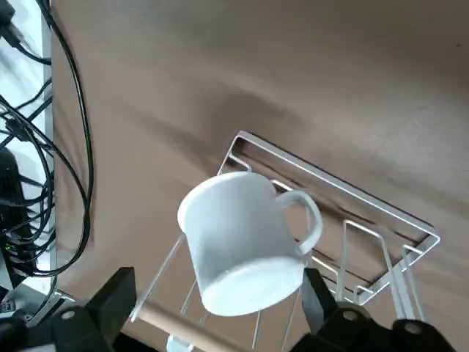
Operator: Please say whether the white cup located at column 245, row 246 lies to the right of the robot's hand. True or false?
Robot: true
